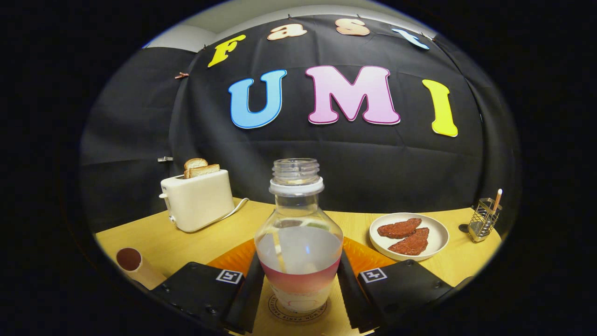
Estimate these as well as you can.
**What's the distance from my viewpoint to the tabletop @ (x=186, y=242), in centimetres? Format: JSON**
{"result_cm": 26.3}

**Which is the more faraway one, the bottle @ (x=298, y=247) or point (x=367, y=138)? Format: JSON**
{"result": "point (x=367, y=138)"}

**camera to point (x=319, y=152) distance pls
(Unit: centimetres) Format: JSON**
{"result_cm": 53.3}

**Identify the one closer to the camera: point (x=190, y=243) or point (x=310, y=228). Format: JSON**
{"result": "point (x=310, y=228)"}

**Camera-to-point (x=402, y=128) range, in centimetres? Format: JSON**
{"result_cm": 42.8}

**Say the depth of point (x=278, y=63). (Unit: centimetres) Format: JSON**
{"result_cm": 50.5}

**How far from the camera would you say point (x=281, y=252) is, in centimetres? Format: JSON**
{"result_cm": 8.3}

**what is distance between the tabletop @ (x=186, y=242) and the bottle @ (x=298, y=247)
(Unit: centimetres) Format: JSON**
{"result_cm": 37.1}

